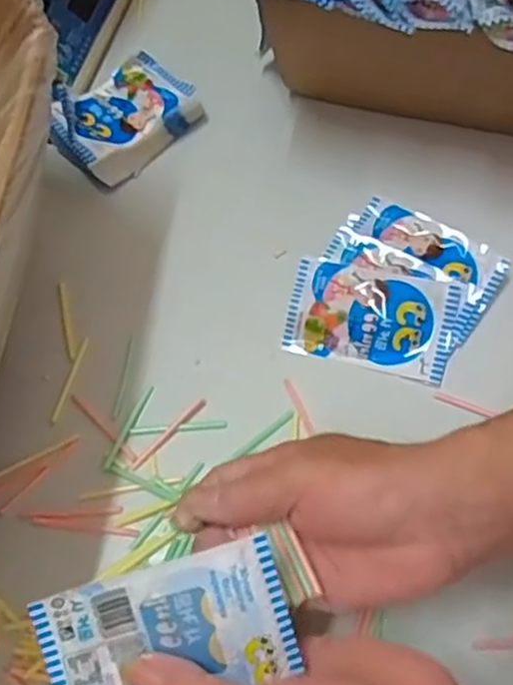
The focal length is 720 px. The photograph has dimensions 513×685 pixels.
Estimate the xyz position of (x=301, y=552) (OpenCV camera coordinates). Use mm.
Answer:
(22, 100, 345)

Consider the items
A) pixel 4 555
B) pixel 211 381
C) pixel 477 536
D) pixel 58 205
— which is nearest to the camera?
pixel 477 536

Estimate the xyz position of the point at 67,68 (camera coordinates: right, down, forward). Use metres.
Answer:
(-0.156, -0.226, 0.582)

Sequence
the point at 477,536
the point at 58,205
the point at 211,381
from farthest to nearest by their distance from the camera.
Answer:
the point at 58,205
the point at 211,381
the point at 477,536

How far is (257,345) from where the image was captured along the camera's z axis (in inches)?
18.71

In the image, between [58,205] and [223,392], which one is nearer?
[223,392]

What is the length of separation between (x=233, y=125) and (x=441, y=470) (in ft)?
1.158

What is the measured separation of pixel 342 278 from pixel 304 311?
3.3cm

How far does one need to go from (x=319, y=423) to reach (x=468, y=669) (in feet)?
0.513

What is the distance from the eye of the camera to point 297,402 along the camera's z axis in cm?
45.6

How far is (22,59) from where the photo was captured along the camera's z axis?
1.152 ft

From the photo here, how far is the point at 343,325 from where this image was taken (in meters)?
0.464

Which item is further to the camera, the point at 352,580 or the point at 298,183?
the point at 298,183

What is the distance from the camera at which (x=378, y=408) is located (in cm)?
45.4

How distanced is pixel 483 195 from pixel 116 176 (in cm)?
27.4

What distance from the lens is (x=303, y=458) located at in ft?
1.093

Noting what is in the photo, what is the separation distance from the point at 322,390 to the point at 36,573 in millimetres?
203

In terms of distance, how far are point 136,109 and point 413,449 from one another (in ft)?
1.175

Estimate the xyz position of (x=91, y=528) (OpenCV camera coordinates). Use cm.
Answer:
(-9.8, 11.0, 42.6)

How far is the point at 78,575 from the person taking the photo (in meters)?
0.415

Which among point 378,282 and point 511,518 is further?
point 378,282

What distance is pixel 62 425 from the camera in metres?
0.455

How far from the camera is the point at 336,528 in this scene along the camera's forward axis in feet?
1.073
